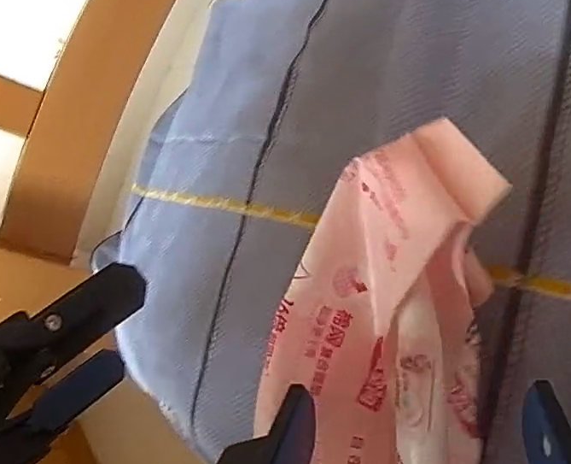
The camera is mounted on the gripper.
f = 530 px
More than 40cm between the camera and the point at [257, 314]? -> No
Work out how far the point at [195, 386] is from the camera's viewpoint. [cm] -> Looks like 26.6cm.
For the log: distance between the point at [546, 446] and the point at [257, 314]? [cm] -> My estimate is 16.4cm.
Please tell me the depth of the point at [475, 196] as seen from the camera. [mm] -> It's 121mm away.
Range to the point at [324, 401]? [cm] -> Depth: 12.7cm.
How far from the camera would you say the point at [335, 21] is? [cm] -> About 25.9cm from the camera.
